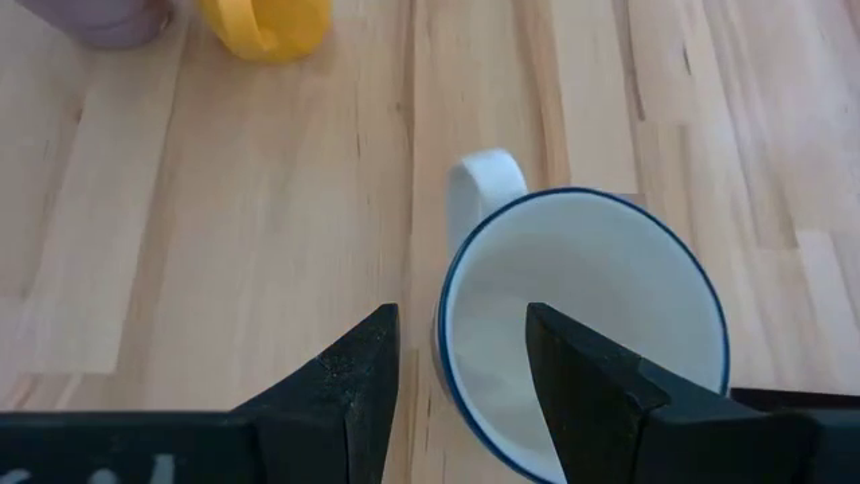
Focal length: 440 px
- If this photo were flipped top-to-bottom, would the mug at pixel <562, 248> be to the left or right of the yellow handle at pixel <251, 41>?
- right
- Using clock directions with 12 straight ahead, is the cup at pixel <112, 24> nearer 9 o'clock or 3 o'clock for someone behind the camera facing the same way?
- 9 o'clock
- Suppose the picture is reflected across a vertical line. Would the mug at pixel <562, 248> then sit to the right or left of the cup at pixel <112, 24>?
- left
- Cutting a taut straight cable from the camera to each object, which object, the cup at pixel <112, 24> or the mug at pixel <562, 248>, gets the longer cable?
- the cup
- If paint floods the photo upward from the bottom, does the mug at pixel <562, 248> stay clear of it longer than the cup at pixel <112, 24>?
- no
- To move the yellow handle at pixel <251, 41> off the picture by the shortest route, should it be slid left or right?
- left
